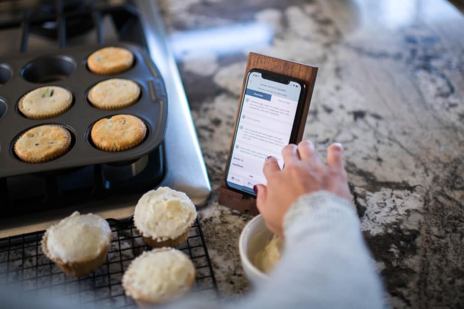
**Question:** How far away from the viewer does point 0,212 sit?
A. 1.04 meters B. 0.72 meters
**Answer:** B

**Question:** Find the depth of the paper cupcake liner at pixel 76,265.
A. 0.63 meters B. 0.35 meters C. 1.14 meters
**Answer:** A

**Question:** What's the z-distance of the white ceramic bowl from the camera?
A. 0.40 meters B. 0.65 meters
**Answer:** B

